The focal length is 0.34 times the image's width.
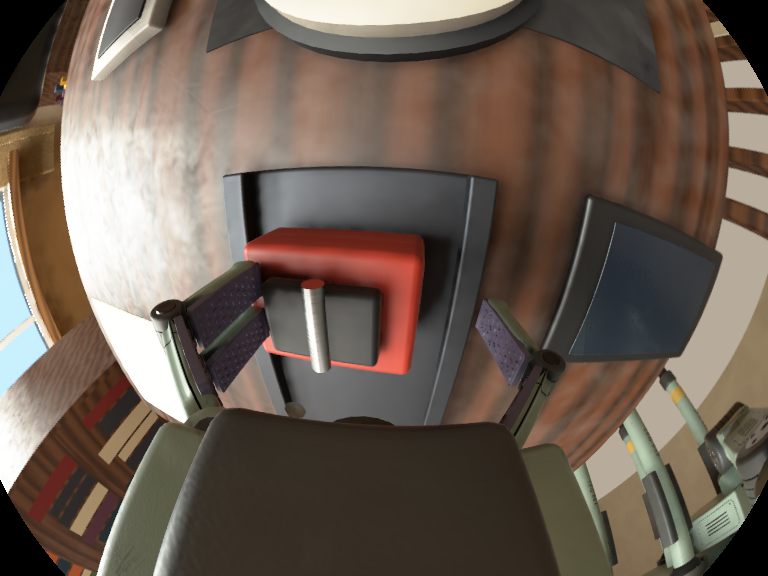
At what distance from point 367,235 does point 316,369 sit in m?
0.07

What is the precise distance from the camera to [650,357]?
6.01 inches

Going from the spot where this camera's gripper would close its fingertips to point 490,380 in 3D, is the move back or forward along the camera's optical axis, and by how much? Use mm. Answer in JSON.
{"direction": "forward", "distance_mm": 61}

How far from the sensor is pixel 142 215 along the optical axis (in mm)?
170

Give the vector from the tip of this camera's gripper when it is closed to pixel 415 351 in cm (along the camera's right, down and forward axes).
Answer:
(3.0, 3.6, 4.8)

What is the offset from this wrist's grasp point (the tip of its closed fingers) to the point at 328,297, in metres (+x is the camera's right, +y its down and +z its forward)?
(-0.015, -0.005, -0.026)

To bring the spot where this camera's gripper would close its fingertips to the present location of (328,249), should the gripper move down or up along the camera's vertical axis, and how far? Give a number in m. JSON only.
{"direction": "up", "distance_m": 0.026}

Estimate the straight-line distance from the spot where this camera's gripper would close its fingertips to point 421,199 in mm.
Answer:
64

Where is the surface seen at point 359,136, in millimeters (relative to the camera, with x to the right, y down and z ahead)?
(-14, -86, 129)

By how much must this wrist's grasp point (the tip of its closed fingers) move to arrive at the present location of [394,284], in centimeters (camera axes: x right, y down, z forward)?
(1.2, -1.1, -2.1)

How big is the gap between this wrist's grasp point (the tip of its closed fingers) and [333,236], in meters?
0.04

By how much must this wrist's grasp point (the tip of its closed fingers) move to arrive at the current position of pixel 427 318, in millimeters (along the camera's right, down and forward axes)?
(36, 11, 34)

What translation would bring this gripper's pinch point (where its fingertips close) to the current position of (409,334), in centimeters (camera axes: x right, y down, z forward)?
(2.0, 1.3, -1.0)

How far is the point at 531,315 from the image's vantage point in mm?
163

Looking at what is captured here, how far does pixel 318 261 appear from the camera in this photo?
0.365 ft

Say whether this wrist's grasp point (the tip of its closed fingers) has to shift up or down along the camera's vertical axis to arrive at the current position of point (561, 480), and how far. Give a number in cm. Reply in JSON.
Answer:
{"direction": "down", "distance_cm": 2.6}

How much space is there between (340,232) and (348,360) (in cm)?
6.6

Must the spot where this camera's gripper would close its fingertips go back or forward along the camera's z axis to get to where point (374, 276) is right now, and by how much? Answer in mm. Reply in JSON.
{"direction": "back", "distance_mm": 21}

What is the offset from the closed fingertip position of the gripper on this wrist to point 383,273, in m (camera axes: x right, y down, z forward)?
(0.008, -0.015, -0.022)

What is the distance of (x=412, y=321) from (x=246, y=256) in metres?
0.09
